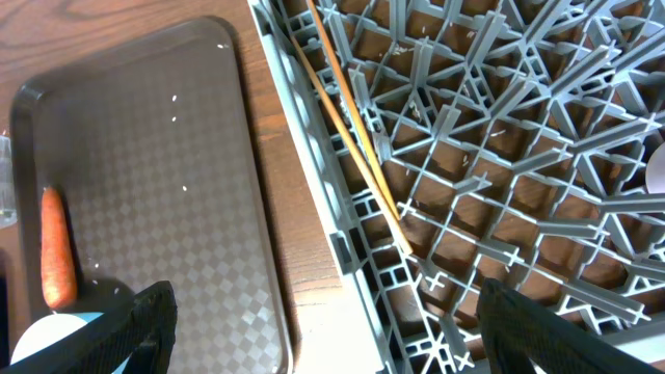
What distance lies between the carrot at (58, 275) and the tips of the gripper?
The straight-line distance between the gripper tips and the carrot at (58, 275) is 41.0 centimetres.
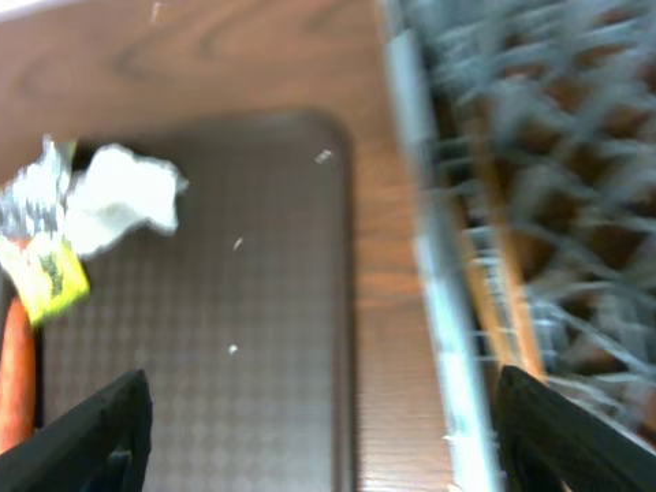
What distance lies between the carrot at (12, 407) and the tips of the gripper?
The straight-line distance between the gripper tips and the carrot at (12, 407) is 35.6 centimetres.
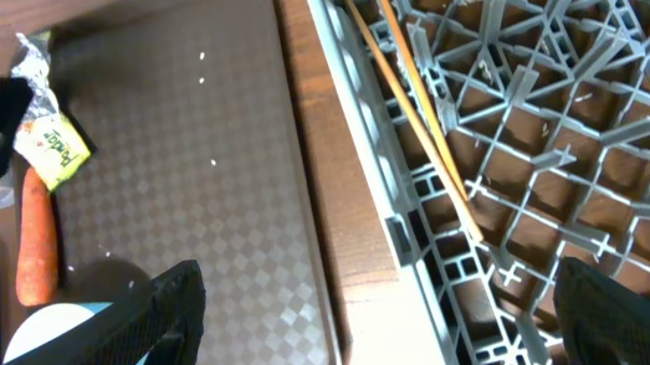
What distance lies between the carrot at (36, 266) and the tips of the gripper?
The straight-line distance between the gripper tips and the carrot at (36, 266) is 42.5 centimetres.
